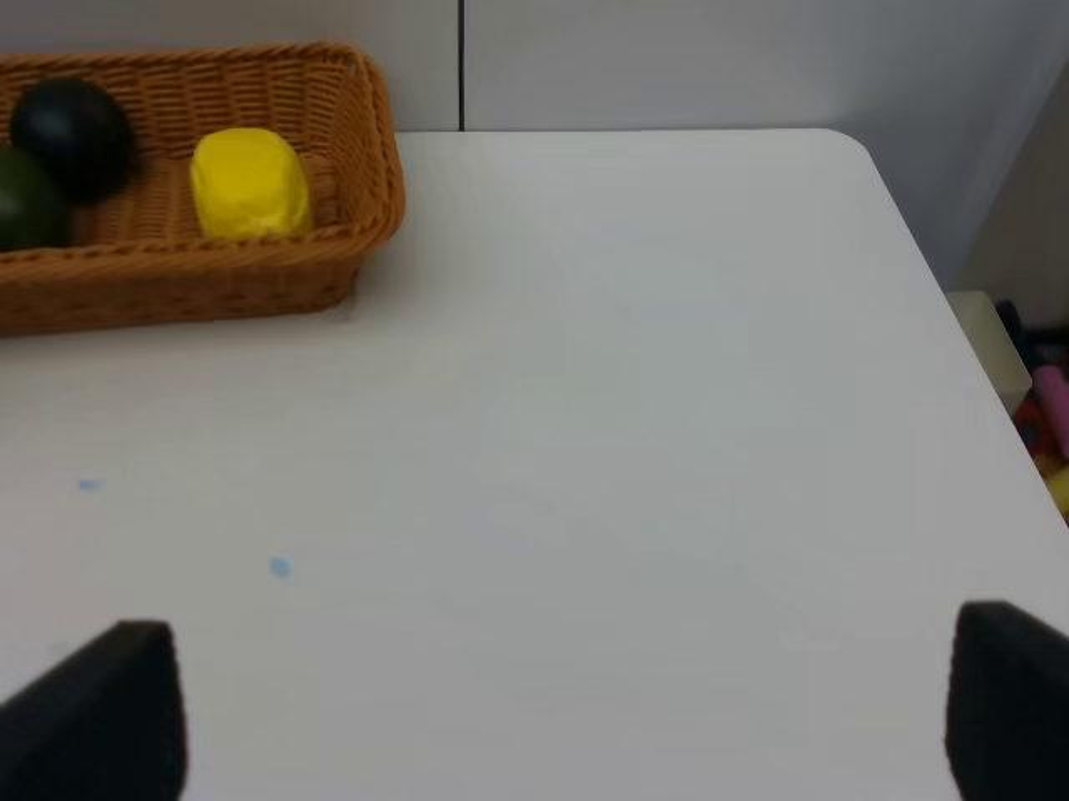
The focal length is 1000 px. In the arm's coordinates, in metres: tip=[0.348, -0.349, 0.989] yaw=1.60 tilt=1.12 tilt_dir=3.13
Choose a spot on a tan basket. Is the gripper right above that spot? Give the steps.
Tan basket: at (139, 266)
Going straight down, the gripper lands: below the image
Offset right in the image ≈ -0.168 m
Offset up in the image ≈ 0.304 m
Image right, in the arm's axes = (cos(yaw), sin(yaw)) = (cos(1.60), sin(1.60)) = (-0.029, 1.000)
Image up, in the arm's axes = (-sin(yaw), cos(yaw)) = (-1.000, -0.029)
Move = offset right × image right + offset up × image up = -0.168 × (-0.029, 1.000) + 0.304 × (-1.000, -0.029) = (-0.299, -0.177) m
New position = tip + move = (0.348, -0.349) + (-0.299, -0.177) = (0.049, -0.526) m
Length of the move = √((-0.299)² + (-0.177)²) = 0.347 m
Lined up (within 0.02 m)? 0.347 ≥ 0.02, so no
